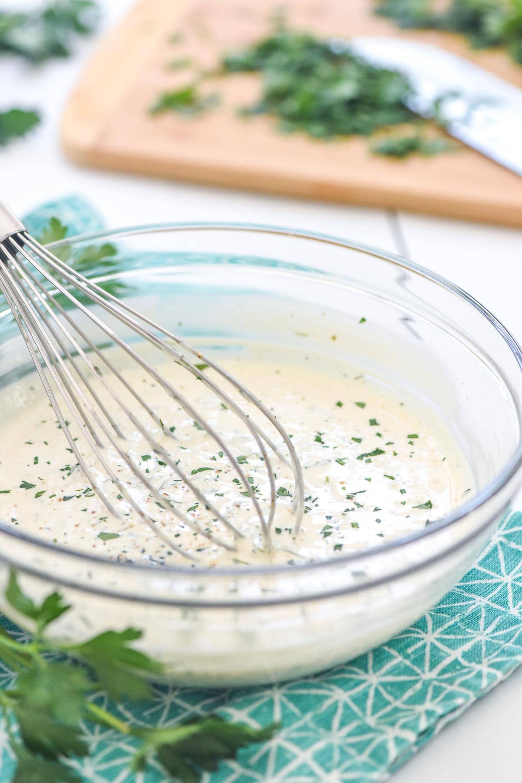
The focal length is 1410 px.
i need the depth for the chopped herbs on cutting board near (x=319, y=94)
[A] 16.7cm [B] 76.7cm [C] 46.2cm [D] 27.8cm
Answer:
B
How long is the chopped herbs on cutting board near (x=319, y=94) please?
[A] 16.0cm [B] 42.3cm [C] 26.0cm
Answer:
A
